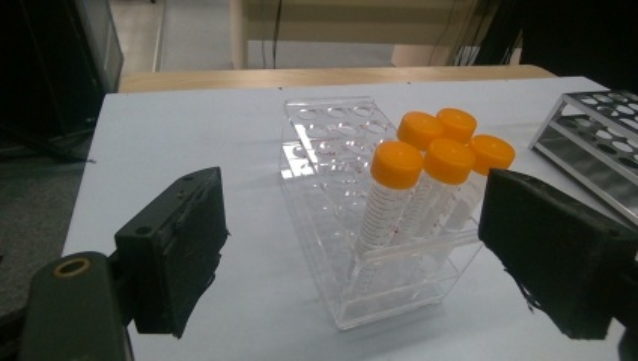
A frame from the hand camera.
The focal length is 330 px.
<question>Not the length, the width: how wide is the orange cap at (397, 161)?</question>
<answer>0.7 inches, roughly.</answer>
